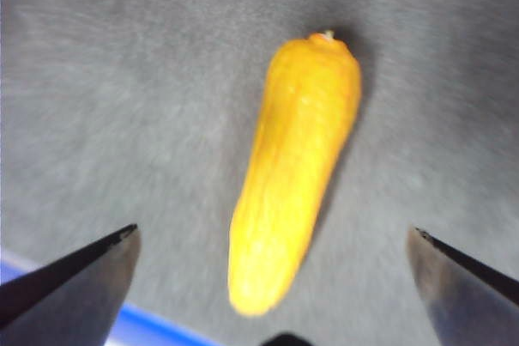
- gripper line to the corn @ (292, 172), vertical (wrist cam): Up by 0.8 cm.
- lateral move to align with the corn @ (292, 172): Right by 0.5 cm.
